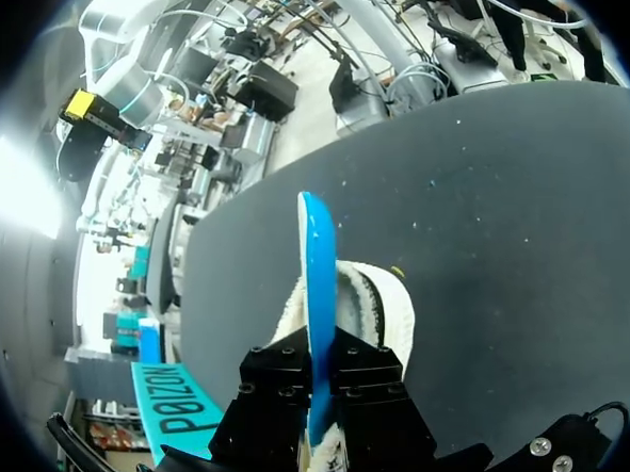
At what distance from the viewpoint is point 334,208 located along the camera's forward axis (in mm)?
221

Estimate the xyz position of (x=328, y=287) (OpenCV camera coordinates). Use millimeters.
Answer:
(5, 18, 80)

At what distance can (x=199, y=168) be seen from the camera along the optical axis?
272.2 centimetres

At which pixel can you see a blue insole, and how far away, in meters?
(316, 275), 0.080 meters

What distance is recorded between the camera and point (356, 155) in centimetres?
21.8

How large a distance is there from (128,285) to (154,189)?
6.139ft

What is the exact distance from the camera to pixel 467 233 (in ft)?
0.422

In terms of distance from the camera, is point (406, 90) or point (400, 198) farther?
point (406, 90)

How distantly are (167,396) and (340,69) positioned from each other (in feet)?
3.909

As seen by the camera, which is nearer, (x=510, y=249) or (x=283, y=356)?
(x=283, y=356)

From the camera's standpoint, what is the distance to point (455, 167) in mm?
143

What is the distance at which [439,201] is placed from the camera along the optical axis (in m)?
0.148

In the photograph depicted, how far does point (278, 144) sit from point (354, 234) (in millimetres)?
1863

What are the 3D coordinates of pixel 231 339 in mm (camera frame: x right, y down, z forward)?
(-128, 156, 302)

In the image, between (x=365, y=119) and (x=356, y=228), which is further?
(x=365, y=119)

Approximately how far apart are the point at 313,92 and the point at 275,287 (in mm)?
1987

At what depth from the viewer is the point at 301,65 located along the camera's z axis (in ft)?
7.014

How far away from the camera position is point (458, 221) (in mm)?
135

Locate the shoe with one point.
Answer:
[386,307]
